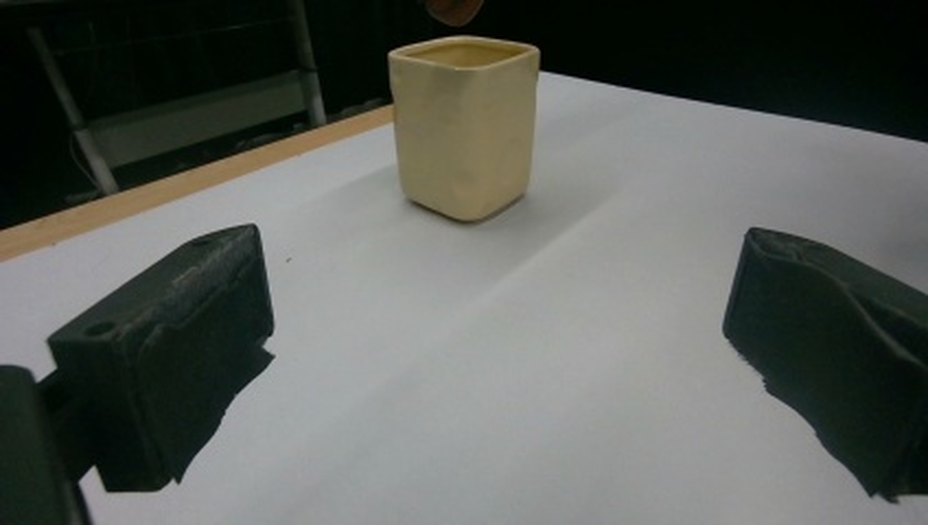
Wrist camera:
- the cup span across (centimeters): 10
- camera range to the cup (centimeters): 30
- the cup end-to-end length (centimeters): 14
